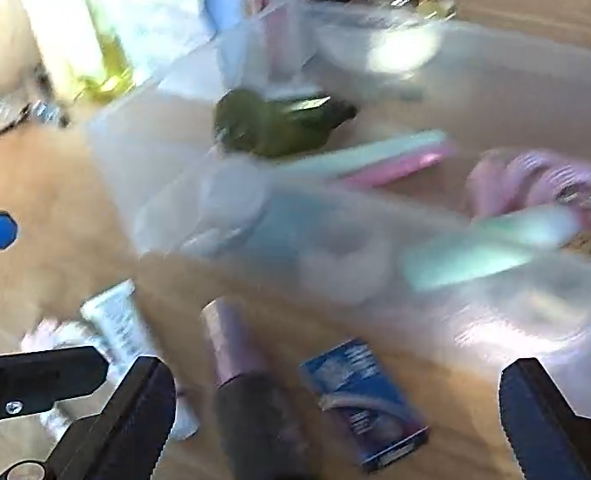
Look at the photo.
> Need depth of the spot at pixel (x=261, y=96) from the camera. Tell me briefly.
Looks like 25.8 cm.
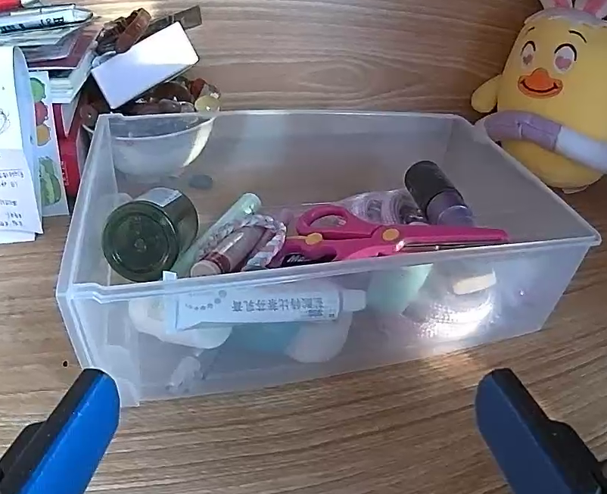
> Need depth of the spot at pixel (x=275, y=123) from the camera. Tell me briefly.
Looks like 29.4 cm.
